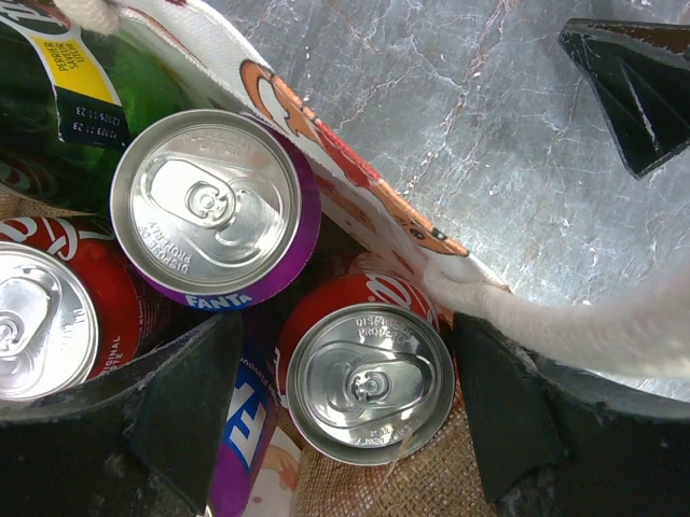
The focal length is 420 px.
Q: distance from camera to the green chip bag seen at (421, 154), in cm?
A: not in the image
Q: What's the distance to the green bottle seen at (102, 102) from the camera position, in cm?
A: 12.0 cm
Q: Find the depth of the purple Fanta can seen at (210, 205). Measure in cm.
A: 11.7 cm
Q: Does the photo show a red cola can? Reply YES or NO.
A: YES
